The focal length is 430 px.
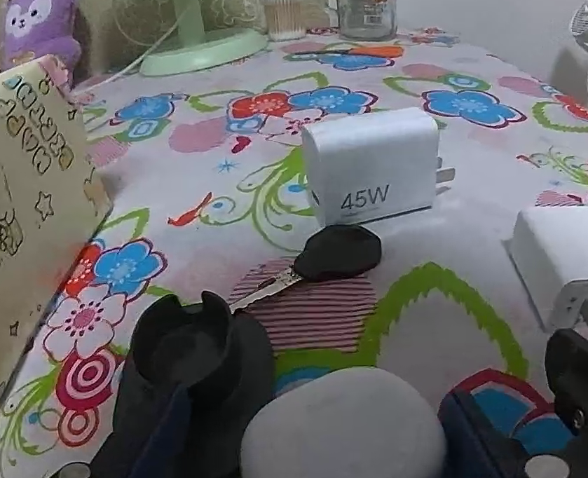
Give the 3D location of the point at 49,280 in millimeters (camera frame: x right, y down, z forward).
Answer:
(-112, 16, 174)

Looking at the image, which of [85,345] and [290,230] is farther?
[290,230]

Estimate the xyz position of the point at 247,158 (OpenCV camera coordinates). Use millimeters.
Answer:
(-29, -50, 264)

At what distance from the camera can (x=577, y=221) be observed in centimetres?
14.5

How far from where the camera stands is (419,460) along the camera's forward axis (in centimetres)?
9.0

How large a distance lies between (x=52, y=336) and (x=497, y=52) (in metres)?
0.793

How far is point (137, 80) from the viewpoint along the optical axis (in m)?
0.494

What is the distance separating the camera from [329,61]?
17.23 inches

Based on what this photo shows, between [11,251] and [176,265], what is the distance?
0.244 ft

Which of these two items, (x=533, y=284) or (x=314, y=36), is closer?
(x=533, y=284)

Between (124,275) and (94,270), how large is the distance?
2.0 centimetres

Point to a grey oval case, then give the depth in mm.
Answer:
[343,460], 91 mm

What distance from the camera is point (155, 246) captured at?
0.202m

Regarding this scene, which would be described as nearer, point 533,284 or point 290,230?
point 533,284

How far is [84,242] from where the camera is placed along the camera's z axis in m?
0.206

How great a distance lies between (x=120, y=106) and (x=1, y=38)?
401 millimetres

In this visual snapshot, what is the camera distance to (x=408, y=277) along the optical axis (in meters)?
0.165

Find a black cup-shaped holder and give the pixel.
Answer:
(203, 369)

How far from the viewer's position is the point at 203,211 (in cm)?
22.1
